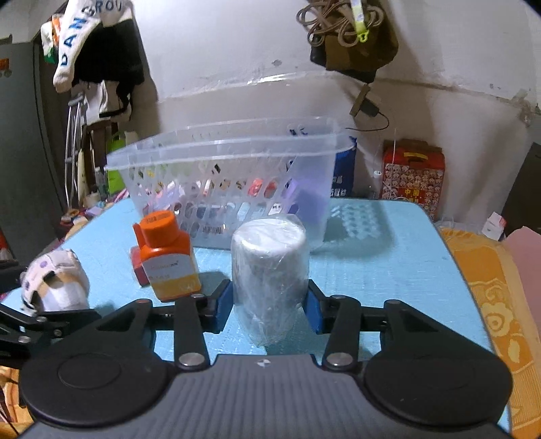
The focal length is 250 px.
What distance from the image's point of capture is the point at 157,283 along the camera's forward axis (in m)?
0.205

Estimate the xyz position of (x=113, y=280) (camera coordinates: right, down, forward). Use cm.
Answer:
(-17.8, 6.3, 24.8)

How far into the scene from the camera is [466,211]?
862 millimetres

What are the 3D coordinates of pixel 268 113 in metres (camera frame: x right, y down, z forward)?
(0.002, -0.455, 0.951)

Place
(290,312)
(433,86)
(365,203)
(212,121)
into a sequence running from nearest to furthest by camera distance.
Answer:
1. (290,312)
2. (365,203)
3. (433,86)
4. (212,121)

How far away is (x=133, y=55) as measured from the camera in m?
0.864

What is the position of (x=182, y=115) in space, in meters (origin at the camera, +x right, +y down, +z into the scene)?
(-0.400, -0.519, 1.050)

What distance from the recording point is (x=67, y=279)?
0.140 metres

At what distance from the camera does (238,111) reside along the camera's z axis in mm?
978

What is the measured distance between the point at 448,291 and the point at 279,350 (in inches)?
6.71

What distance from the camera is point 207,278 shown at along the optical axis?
0.248 meters

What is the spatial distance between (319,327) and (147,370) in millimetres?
69

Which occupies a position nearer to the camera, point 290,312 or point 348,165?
point 290,312

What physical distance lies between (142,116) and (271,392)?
1385mm

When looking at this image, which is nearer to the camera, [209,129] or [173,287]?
[173,287]

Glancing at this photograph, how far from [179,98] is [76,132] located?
2.766 feet

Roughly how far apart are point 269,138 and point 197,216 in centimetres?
12.2

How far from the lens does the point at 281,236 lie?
117mm

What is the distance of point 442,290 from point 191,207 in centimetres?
27.2

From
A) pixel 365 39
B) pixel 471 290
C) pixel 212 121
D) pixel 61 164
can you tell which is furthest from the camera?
pixel 61 164

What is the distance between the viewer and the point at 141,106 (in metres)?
1.080

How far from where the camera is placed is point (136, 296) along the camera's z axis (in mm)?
226

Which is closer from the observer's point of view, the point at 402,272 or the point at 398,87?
the point at 402,272
